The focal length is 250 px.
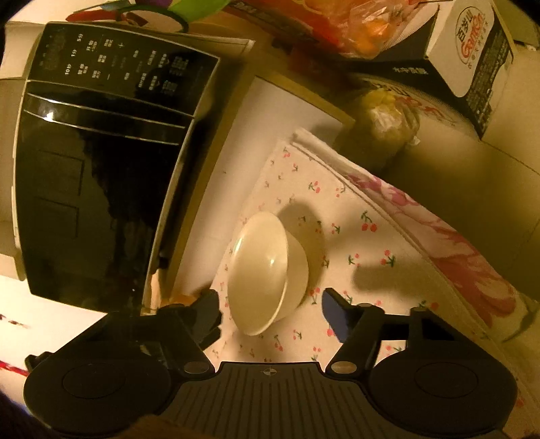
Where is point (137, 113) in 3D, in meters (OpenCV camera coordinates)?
(-0.142, -0.126, 0.219)

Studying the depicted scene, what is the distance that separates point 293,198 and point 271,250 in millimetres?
61

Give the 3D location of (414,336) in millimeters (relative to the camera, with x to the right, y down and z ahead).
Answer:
(46, 33, 66)

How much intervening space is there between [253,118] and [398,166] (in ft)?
1.140

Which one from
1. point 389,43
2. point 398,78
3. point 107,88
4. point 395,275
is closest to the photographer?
point 395,275

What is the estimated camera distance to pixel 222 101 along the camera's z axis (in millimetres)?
300

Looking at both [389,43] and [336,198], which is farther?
[389,43]

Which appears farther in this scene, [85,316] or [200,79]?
[85,316]

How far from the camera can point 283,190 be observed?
28.6 centimetres

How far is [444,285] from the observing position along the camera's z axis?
11.1 cm

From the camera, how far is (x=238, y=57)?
10.55 inches

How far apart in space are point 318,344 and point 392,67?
0.376m

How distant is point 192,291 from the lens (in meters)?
0.456

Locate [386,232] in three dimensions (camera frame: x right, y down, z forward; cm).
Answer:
(7.7, 0.0, 15.5)

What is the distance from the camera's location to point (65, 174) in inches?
8.56

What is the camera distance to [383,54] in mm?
274

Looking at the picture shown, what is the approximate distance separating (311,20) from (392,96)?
0.226 m

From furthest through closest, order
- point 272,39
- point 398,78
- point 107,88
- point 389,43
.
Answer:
point 272,39 → point 398,78 → point 389,43 → point 107,88

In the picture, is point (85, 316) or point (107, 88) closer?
point (107, 88)

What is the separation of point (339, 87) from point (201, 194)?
0.414 m

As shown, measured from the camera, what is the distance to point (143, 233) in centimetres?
31.1

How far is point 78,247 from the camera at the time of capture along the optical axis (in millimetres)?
280
